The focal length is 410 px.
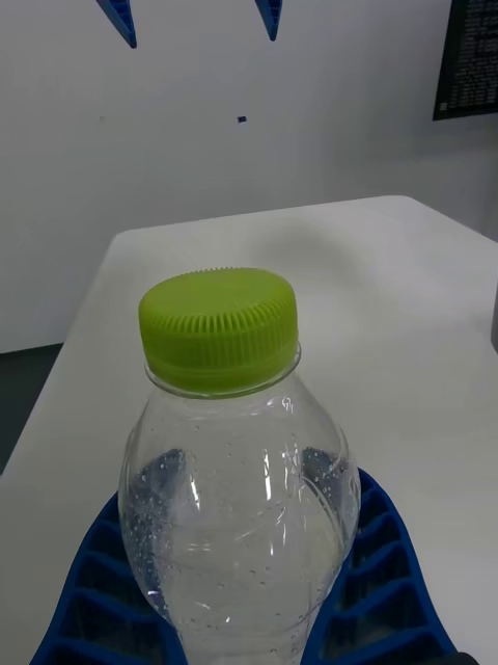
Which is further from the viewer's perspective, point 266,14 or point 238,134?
point 238,134

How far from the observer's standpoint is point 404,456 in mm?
292

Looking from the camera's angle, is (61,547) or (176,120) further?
(176,120)

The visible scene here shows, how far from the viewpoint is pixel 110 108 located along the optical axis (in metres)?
1.394

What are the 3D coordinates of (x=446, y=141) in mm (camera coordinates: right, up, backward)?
(828, 794, -1649)

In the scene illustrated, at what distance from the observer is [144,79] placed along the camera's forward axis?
53.87 inches

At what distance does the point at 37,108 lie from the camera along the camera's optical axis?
1358 mm

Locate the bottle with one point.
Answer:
(234, 499)

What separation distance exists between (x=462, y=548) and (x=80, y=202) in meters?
1.625

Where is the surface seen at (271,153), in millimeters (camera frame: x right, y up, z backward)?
(104, 701, -1560)

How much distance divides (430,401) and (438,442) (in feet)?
0.147

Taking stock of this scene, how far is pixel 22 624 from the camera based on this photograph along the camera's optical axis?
215mm

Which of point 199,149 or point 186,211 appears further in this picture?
point 186,211

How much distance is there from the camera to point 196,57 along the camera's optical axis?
4.461 feet

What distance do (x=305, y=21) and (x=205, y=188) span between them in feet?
2.115

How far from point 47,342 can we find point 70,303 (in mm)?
232

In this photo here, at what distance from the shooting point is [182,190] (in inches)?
62.16

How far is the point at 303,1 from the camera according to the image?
1324mm
